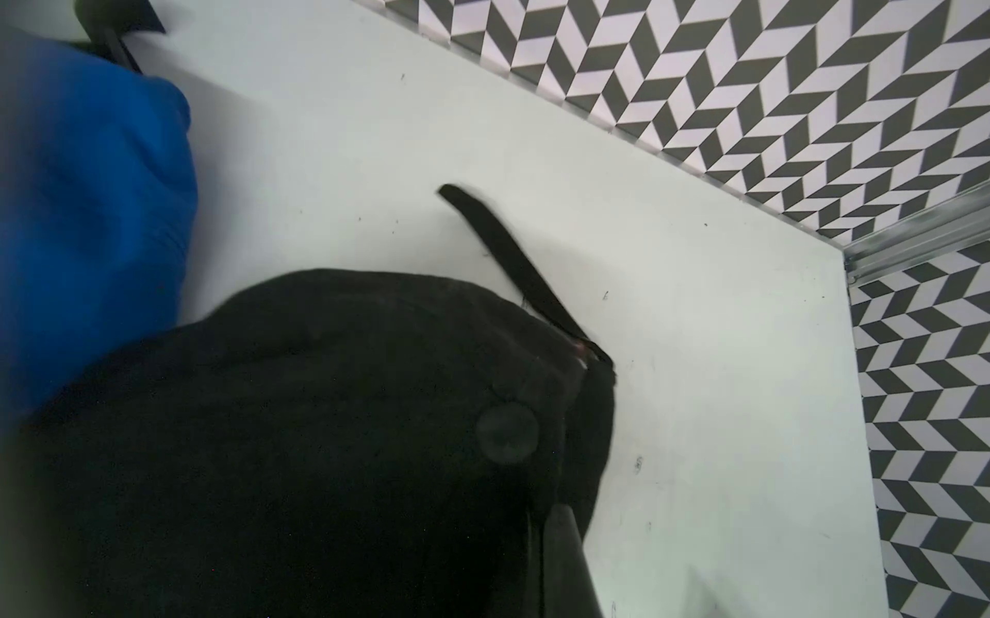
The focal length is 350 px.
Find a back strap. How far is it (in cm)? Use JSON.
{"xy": [514, 256], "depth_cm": 23.4}
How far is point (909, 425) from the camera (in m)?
0.32
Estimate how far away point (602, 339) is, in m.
0.24
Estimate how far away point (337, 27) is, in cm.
24.8
